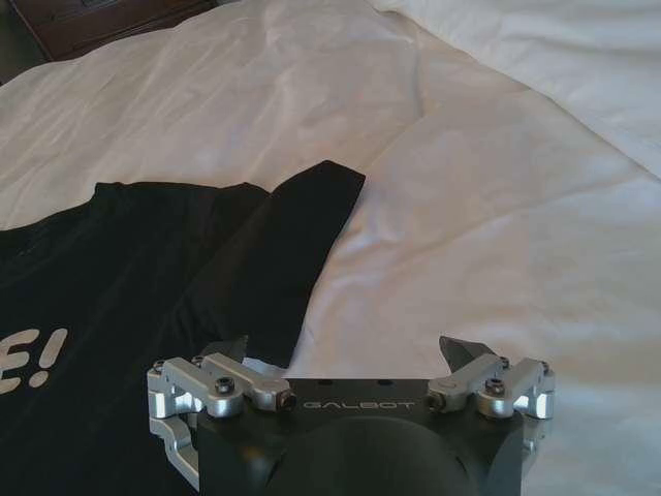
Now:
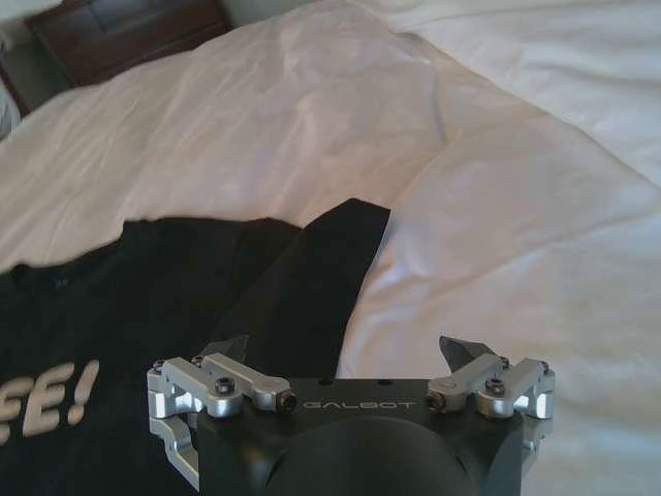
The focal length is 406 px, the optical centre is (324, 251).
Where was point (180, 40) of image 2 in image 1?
[163, 19]
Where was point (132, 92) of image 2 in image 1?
[109, 65]
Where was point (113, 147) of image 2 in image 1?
[85, 118]
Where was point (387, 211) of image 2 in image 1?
[363, 177]
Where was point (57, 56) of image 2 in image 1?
[32, 29]
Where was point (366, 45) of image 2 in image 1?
[348, 21]
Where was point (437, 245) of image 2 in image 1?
[408, 211]
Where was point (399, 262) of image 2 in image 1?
[368, 228]
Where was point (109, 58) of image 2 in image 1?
[89, 34]
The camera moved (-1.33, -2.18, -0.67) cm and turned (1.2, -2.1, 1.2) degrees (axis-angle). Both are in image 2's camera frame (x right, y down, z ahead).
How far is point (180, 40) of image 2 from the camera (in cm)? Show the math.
Match in image 1: (163, 19)
Lens distortion: small
Without the rotation = (163, 19) rotated by (-1.2, 2.1, -1.2) degrees = (177, 36)
Shift in y = 36 - 40 = -4 px, too small to triangulate
Estimated depth ~ 259.6 cm
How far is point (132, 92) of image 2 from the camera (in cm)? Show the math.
Match in image 1: (109, 65)
Lens distortion: small
Without the rotation = (109, 65) rotated by (-1.2, 2.1, -1.2) degrees = (126, 83)
Shift in y = 83 - 92 = -9 px, too small to triangulate
Estimated depth ~ 105.8 cm
